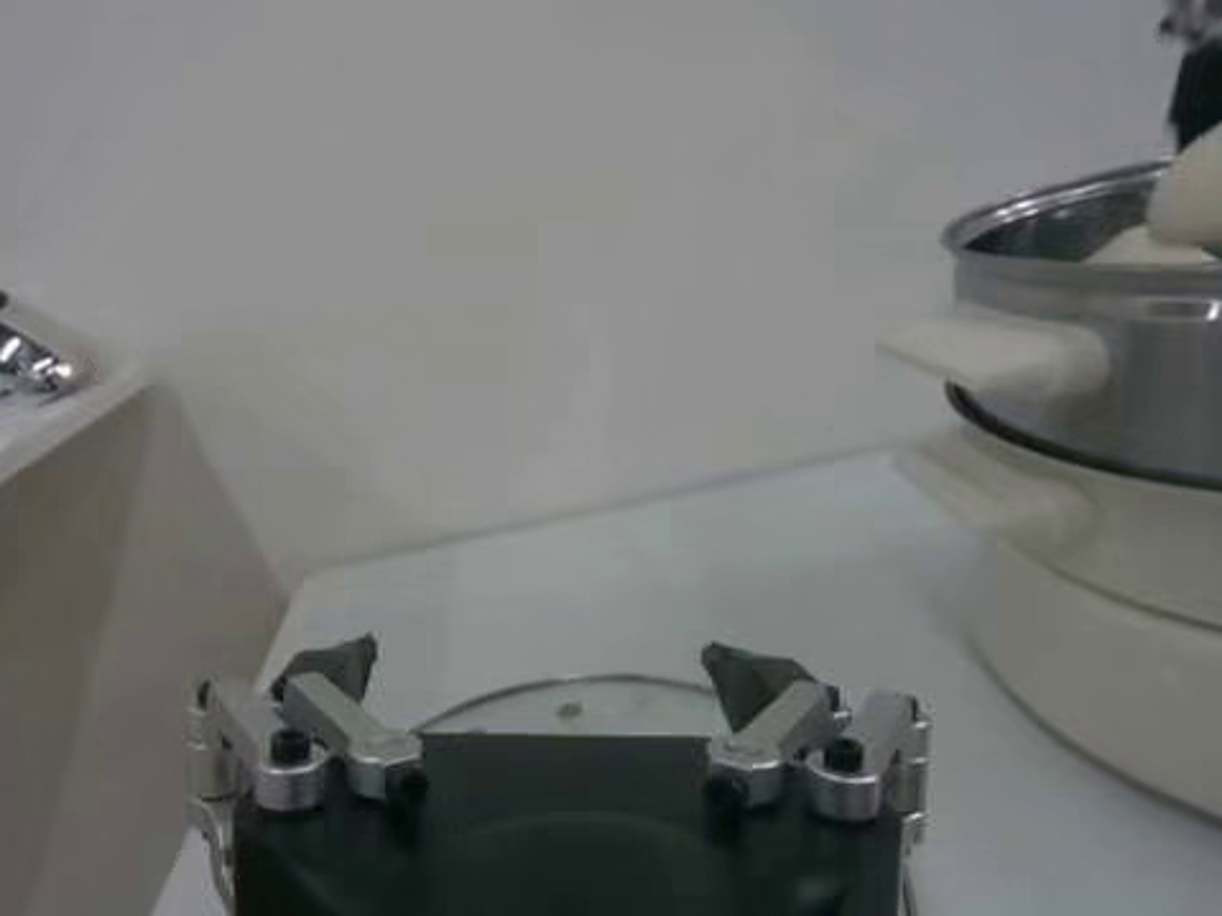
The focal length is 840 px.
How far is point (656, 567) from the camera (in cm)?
59.6
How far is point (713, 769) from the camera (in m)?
0.15
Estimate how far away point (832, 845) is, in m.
0.14
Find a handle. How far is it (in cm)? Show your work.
Position in the image: (998, 353)
Opposite edges: (881, 346), (1107, 358)
Span in the image = sqrt((1107 - 881)^2 + (358 - 346)^2) = 226 px
True span ≈ 8.0 cm
Distance from the camera = focal length * true span / span in the image = 840 * 8.0 / 226 = 29.7 cm
